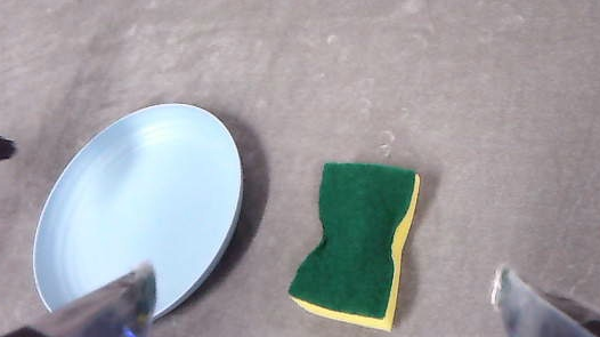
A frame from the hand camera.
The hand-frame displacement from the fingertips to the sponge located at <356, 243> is 1.8 centimetres to the right, 8.3 centimetres down and 17.4 centimetres forward.
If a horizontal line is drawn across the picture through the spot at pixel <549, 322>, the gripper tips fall above it.
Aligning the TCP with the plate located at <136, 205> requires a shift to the left.
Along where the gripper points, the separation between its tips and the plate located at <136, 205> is 29.4 centimetres.
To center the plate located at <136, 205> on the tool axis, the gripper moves 16.6 centimetres to the left and 10.9 centimetres down.
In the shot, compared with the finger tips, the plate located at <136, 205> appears higher.
